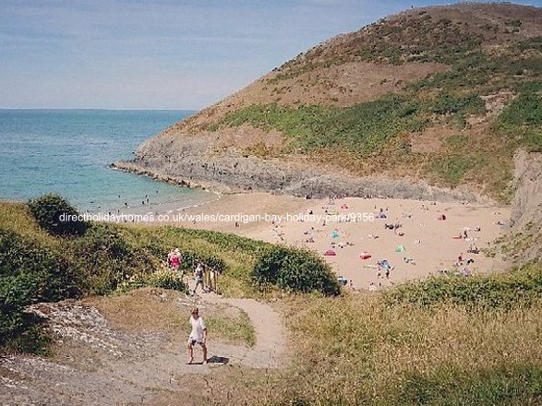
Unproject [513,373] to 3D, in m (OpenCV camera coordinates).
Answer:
(3.94, 2.79, 9.18)

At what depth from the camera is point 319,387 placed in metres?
10.00

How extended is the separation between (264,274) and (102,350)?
967 centimetres

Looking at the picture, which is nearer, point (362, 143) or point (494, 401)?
point (494, 401)

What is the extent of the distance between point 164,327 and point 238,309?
12.0 feet

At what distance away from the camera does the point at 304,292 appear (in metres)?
21.0

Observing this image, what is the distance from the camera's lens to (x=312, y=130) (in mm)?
69707

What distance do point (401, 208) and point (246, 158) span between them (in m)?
26.5

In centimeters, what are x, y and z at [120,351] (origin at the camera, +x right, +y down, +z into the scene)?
(-379, 373, 1318)

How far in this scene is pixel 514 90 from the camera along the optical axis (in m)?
63.3

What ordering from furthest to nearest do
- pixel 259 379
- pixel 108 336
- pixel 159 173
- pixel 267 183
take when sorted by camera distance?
pixel 159 173 > pixel 267 183 > pixel 108 336 > pixel 259 379

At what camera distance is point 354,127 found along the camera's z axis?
6717 cm

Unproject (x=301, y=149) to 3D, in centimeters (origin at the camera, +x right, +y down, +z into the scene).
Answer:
(357, -650, 6595)

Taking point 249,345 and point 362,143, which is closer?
point 249,345

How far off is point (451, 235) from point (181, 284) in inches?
780

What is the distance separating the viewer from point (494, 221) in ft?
120

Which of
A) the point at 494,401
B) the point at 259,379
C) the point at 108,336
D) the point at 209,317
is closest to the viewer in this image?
the point at 494,401

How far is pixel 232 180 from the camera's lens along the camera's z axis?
63888 mm

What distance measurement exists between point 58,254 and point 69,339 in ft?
20.2

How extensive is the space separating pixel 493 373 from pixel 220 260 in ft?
53.4

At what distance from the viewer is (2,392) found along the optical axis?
10.4 m

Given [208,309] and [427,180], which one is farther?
[427,180]

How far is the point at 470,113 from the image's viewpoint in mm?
61286
